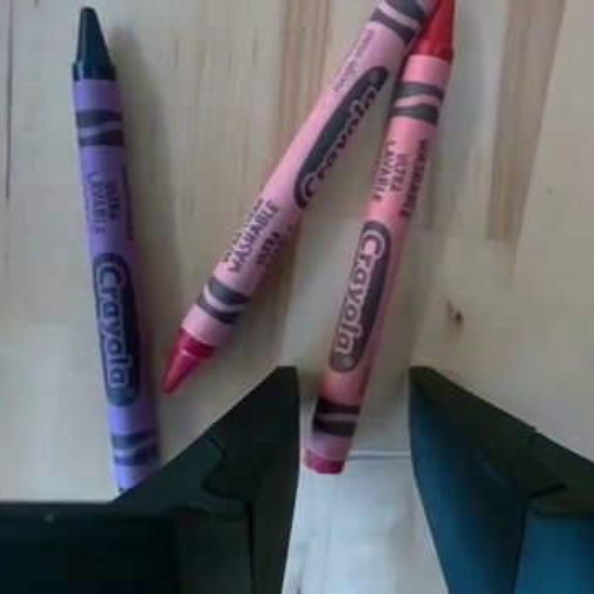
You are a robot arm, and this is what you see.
If the pink crayon at pixel (428, 66) stays put and the purple crayon at pixel (98, 101) is nudged so they touch, which way is the purple crayon at pixel (98, 101) nudged, right or left, as the camera sees it?
right

In an upside-down mirrored copy of this picture, flipped only top to bottom, which half holds the pink crayon at pixel (428, 66): right or left?
right

From the viewpoint of someone looking back toward the camera, is the purple crayon at pixel (98, 101) on their right or left?
right

